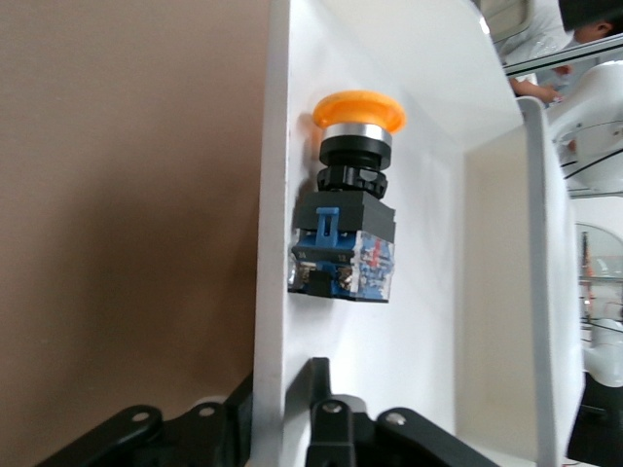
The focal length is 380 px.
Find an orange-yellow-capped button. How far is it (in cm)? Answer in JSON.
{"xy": [373, 107], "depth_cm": 16.5}
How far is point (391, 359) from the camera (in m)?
0.229
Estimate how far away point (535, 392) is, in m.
0.264
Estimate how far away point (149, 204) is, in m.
0.334
